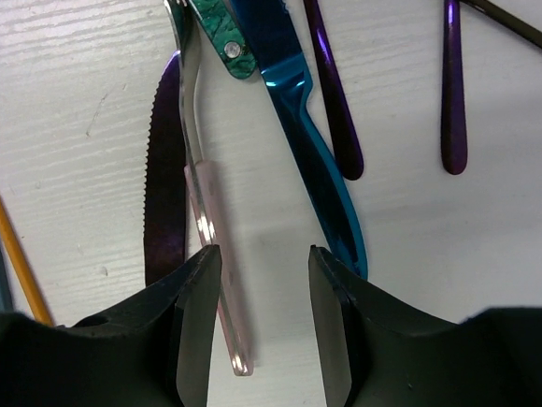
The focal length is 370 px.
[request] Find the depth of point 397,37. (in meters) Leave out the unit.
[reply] 0.151
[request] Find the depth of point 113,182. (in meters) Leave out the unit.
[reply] 0.167
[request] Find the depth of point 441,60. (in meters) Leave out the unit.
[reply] 0.154
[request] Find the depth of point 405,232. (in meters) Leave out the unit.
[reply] 0.177
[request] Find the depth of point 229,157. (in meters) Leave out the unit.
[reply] 0.164
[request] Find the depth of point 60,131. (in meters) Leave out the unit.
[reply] 0.159
